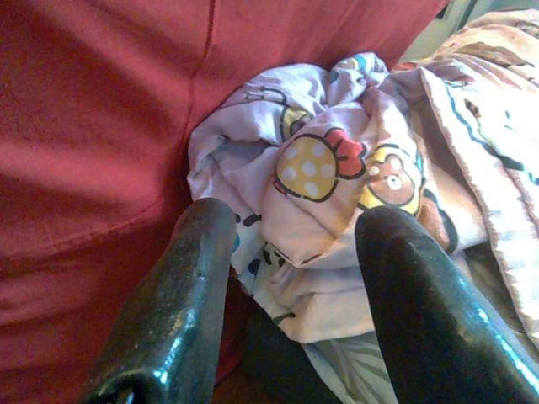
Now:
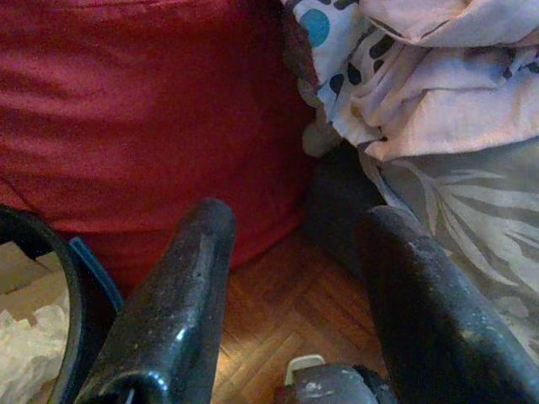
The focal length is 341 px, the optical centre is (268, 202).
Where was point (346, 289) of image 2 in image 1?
out of view
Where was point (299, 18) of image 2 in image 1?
hidden
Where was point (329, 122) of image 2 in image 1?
[251, 294]
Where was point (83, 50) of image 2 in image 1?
[34, 273]
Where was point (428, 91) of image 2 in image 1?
[314, 294]
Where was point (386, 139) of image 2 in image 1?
[294, 315]
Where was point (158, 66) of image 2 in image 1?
[101, 267]
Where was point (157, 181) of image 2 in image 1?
[94, 354]
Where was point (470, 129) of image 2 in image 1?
[350, 320]
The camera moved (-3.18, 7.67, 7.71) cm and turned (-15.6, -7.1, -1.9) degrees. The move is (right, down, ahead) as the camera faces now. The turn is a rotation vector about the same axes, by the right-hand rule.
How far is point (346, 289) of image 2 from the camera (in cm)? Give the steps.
Same point in image 1: out of view, so can't triangulate
Depth by eye ≈ 58.8 cm
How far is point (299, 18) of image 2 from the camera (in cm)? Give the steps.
Same point in image 1: hidden, so can't triangulate
Depth by eye ≈ 25.5 cm
